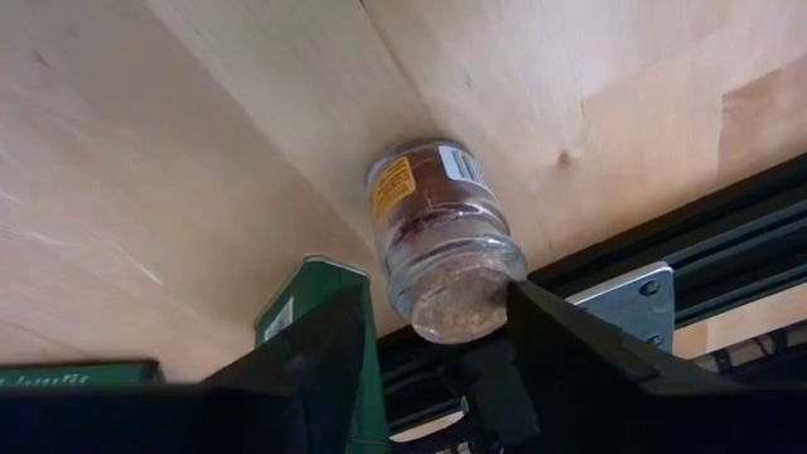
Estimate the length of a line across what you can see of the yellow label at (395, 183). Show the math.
True size ≈ 1.7 cm
Edge pixels: (372, 204), (411, 169)
Size in pixels = sqrt((411 - 372)^2 + (204 - 169)^2) = 52 px
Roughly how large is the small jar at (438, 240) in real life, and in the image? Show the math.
True size ≈ 6.7 cm
Edge pixels: (393, 148), (484, 334)
Size in pixels = sqrt((484 - 393)^2 + (334 - 148)^2) = 207 px
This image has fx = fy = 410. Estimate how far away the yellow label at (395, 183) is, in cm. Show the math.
Depth = focal length * true size / size in pixels = 410 * 1.7 / 52 = 13.4 cm
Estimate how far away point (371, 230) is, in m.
0.16
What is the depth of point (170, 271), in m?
0.16
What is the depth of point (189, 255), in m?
0.16
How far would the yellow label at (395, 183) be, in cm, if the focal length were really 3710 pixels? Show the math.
Depth = focal length * true size / size in pixels = 3710 * 1.7 / 52 = 121.3 cm
